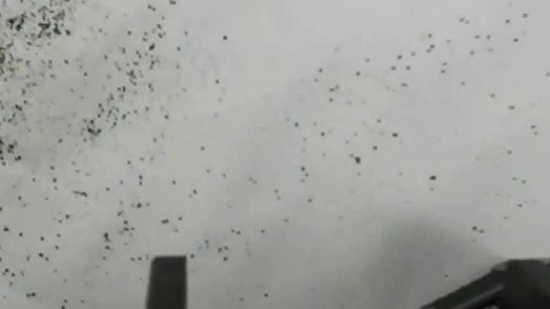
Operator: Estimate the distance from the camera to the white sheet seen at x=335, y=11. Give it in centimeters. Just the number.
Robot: 24.3
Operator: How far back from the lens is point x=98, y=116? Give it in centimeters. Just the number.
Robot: 24.4
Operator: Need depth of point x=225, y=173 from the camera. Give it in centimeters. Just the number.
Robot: 23.9
